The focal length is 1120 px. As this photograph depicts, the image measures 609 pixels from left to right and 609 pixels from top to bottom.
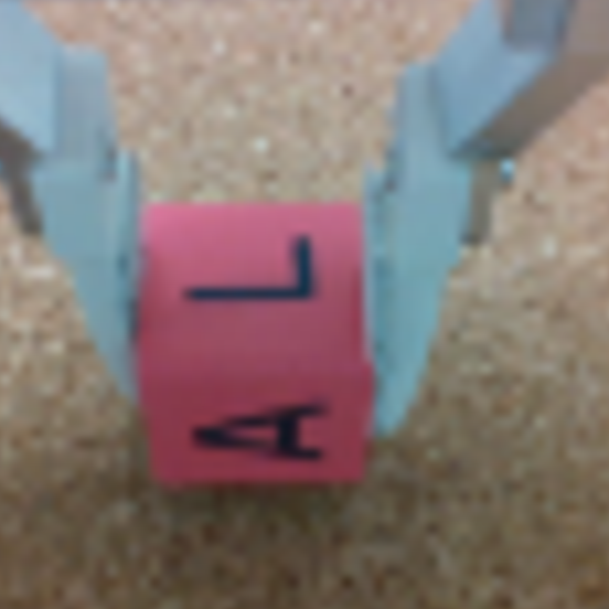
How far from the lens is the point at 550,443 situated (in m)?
0.200

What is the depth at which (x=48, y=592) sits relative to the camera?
0.592 feet

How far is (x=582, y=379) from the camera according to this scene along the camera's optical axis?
20.8 cm

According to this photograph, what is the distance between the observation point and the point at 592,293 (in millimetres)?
221

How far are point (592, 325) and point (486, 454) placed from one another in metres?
0.037

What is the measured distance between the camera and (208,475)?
0.189m

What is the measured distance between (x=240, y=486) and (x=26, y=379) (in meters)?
0.046

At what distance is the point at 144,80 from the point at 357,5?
0.056 metres

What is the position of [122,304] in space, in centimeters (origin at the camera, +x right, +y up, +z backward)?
(-2.7, 0.0, -16.6)

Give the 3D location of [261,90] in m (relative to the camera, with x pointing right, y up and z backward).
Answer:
(-0.010, 0.048, -0.256)

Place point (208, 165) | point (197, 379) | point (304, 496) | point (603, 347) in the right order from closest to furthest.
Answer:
1. point (197, 379)
2. point (304, 496)
3. point (603, 347)
4. point (208, 165)

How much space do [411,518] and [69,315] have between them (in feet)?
0.250

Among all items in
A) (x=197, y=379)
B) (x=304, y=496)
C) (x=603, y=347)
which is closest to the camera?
(x=197, y=379)

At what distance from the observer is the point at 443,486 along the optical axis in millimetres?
194

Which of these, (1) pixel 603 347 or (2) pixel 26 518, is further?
(1) pixel 603 347

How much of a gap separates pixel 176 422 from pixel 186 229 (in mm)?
31

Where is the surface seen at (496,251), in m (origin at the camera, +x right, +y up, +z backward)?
(0.039, 0.011, -0.227)

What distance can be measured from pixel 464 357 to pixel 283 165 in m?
0.061

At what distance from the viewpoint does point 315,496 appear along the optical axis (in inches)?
7.58

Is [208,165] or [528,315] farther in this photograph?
[208,165]

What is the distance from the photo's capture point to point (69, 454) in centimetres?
19.6

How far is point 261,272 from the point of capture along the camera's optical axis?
0.178m

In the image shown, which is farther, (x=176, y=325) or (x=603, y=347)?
(x=603, y=347)
